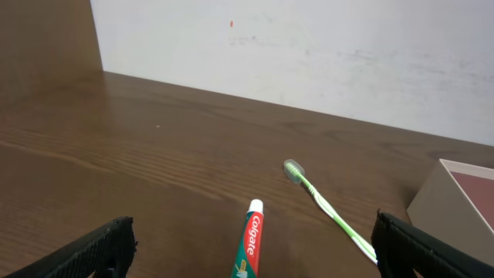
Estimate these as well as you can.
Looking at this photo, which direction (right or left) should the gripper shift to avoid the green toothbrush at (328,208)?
left
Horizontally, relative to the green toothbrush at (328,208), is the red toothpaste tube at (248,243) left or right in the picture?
left
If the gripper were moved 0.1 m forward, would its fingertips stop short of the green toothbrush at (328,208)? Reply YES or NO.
YES
